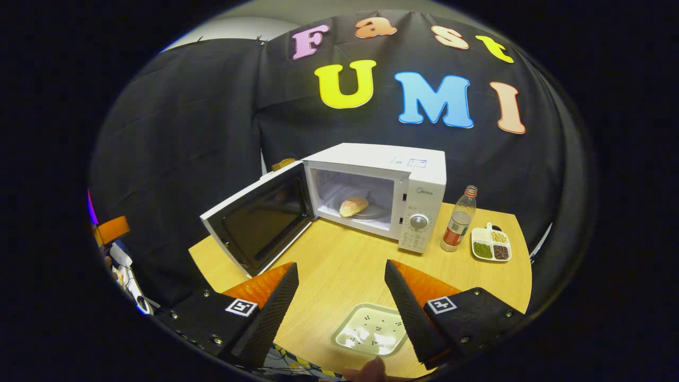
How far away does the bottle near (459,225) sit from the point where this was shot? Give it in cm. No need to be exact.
The distance from the camera to the bottle near (459,225) is 34 cm.

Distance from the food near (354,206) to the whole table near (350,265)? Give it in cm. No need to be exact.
The direct distance between the whole table near (350,265) and the food near (354,206) works out to 21 cm.

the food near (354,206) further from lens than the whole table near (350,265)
yes

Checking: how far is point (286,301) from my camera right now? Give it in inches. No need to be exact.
The distance between the lens and point (286,301) is 4 in.

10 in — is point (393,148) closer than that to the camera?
no

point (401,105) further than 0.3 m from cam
yes

